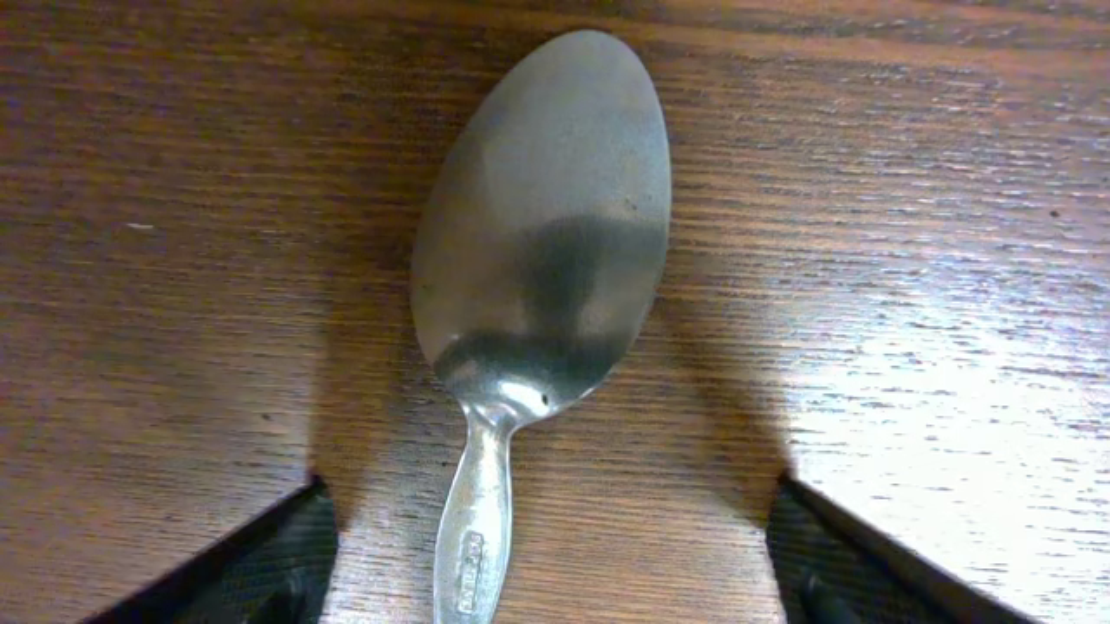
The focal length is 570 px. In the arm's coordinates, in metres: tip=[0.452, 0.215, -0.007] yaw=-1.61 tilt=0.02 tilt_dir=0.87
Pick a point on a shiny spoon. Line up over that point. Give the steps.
Shiny spoon: pixel (541, 240)
Where the gripper would land: (551, 506)
Gap right in the picture ≈ -0.001 m
Gap up in the picture ≈ 0.051 m
Picture right, in the arm's axes = (cos(yaw), sin(yaw)) = (cos(-1.61), sin(-1.61)) = (-0.039, -0.999)
Picture up, in the arm's axes = (-sin(yaw), cos(yaw)) = (0.999, -0.039)
Move = gap right × picture right + gap up × picture up = -0.001 × (-0.039, -0.999) + 0.051 × (0.999, -0.039) = (0.051, -0.001) m
Target = tip + move = (0.452, 0.215) + (0.051, -0.001) = (0.503, 0.214) m
Distance to move = √(0.051² + (-0.001)²) = 0.051 m
Lined up before the move (within 0.02 m)? 0.051 ≥ 0.02, so no
